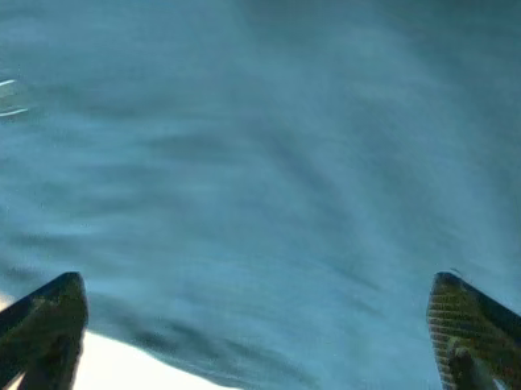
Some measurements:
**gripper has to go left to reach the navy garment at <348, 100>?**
no

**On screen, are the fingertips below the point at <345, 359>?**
No.

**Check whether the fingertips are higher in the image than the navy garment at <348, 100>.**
No.

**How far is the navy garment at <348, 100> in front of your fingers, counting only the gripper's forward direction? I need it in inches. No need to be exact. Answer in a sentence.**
Counting only the direction the gripper points, the navy garment at <348, 100> is ahead of the jaw tips by 5 in.

